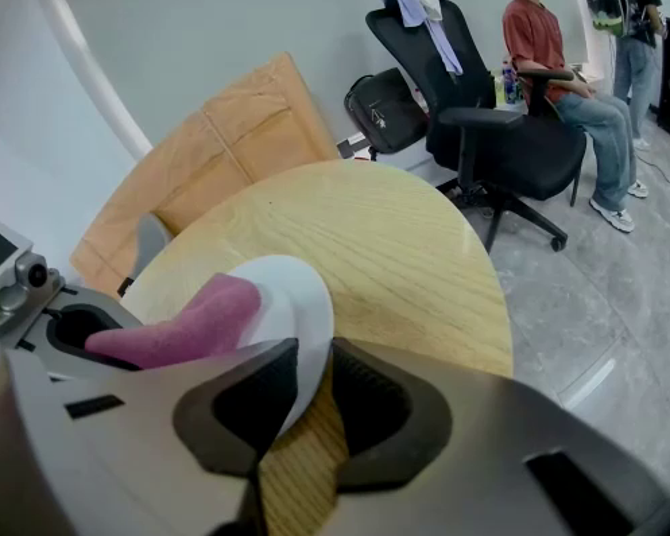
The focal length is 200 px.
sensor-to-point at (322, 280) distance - 6.3 in
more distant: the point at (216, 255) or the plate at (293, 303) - The point at (216, 255)
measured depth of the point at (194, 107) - 26.5 in
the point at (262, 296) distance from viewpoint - 6.5 in
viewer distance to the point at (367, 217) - 7.5 in
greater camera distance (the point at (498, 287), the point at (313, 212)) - The point at (313, 212)
